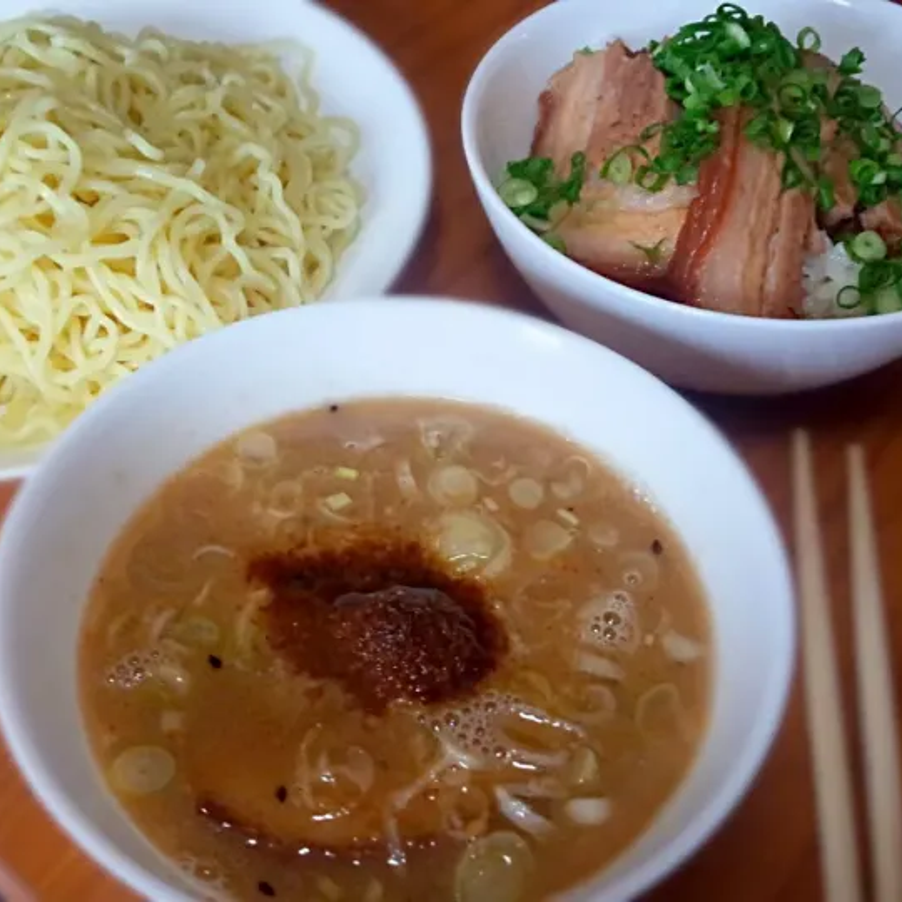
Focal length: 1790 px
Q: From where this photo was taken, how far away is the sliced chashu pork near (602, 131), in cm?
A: Roughly 44.4 centimeters.
